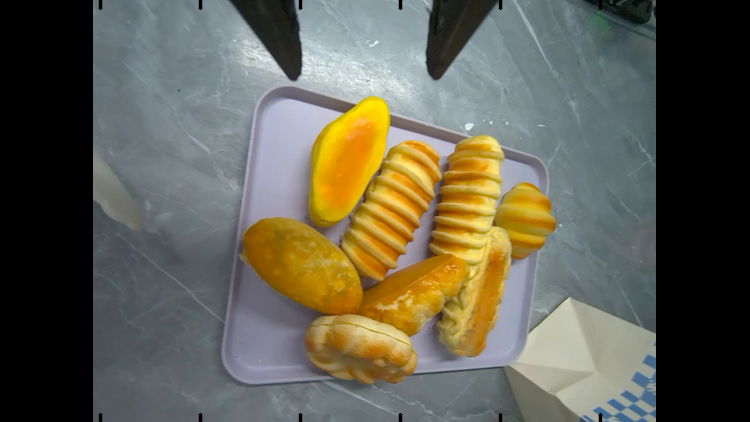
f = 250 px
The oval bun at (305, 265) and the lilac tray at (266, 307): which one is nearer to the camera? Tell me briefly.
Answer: Pretty sure it's the oval bun.
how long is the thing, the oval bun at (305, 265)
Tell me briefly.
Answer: 11.4 cm end to end.
